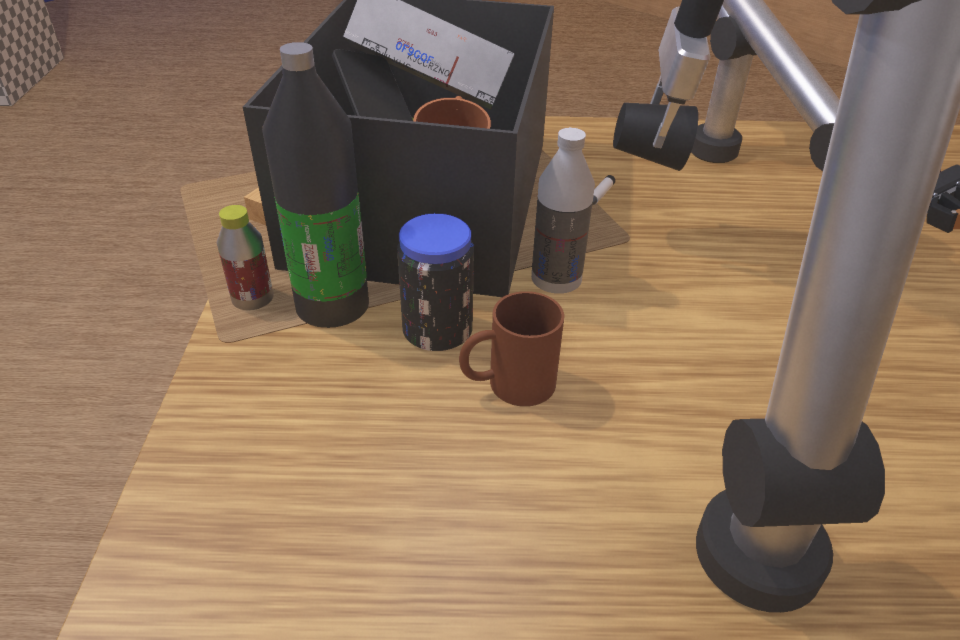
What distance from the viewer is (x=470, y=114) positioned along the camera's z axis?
0.905 m

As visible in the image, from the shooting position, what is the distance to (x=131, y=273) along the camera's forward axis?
6.579 feet

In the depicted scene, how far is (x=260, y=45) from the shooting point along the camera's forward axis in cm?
321.7

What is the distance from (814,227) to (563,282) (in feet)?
1.486

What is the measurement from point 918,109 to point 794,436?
0.234 meters

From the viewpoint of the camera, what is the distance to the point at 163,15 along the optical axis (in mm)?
3467

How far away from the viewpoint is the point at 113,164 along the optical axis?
7.993 feet

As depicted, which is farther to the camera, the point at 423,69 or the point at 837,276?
the point at 423,69

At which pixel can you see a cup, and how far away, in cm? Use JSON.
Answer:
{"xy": [645, 128], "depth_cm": 90.6}

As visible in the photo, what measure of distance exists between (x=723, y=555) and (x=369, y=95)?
0.657 meters

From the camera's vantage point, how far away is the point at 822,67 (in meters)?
3.151

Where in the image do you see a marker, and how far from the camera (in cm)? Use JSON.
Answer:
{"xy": [603, 188], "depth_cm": 109.4}

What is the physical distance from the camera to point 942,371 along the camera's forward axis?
2.760 feet

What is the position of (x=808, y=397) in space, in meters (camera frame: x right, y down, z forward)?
(0.226, 0.053, 0.517)

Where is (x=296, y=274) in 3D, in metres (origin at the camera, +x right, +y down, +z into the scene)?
(-0.204, -0.051, 0.835)

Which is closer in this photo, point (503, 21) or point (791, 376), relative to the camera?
point (791, 376)

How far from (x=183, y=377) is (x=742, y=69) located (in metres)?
0.876

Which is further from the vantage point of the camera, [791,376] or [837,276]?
[791,376]

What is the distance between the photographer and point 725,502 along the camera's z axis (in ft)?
2.167
